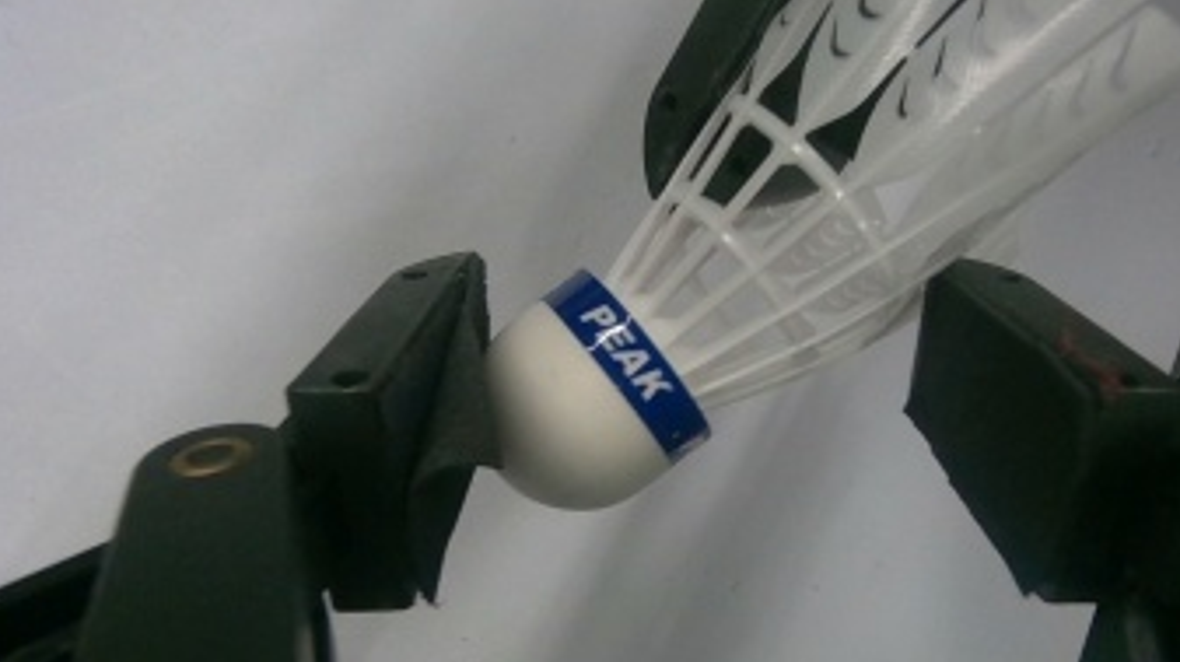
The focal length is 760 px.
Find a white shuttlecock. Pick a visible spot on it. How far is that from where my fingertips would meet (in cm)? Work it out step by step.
Where the fingertips would meet: at (699, 325), depth ≈ 10.8 cm
White shuttlecock: at (992, 47), depth ≈ 7.8 cm
Ahead = object depth - fingertip depth = 7.8 - 10.8 = -3.0 cm
Right of the fingertips ≈ 2.9 cm
Down from the fingertips ≈ -2.8 cm
Total distance = sqrt(ahead^2 + right^2 + down^2) = sqrt((-3.0)^2 + 2.9^2 + (-2.8)^2) = 5.0 cm
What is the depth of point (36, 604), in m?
0.06
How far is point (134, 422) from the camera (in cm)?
15.2
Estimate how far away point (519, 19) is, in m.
0.18
